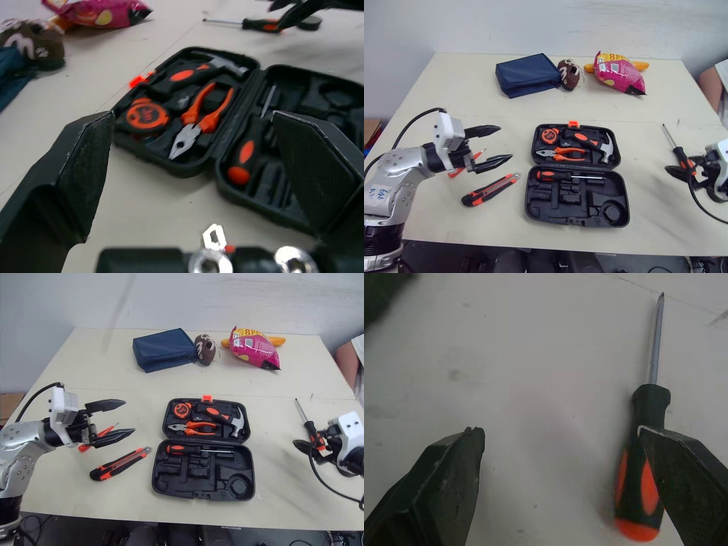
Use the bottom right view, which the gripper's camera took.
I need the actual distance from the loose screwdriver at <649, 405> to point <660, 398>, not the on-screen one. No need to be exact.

1 centimeter.

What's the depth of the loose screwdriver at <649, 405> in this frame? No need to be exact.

13 centimeters.

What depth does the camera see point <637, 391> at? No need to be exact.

14 centimeters.

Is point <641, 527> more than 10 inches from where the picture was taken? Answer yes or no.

No.

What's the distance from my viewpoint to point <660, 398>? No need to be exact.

13 centimeters.

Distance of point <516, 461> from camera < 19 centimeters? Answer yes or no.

Yes.

